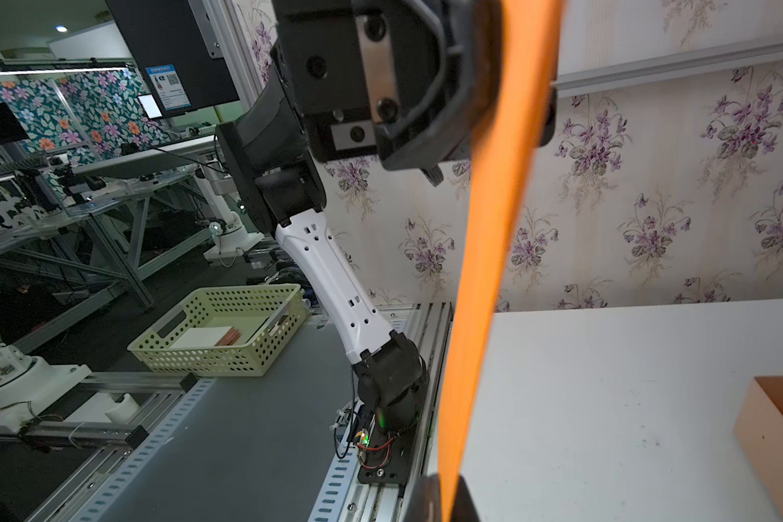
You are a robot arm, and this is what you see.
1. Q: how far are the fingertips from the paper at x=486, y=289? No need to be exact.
6 centimeters
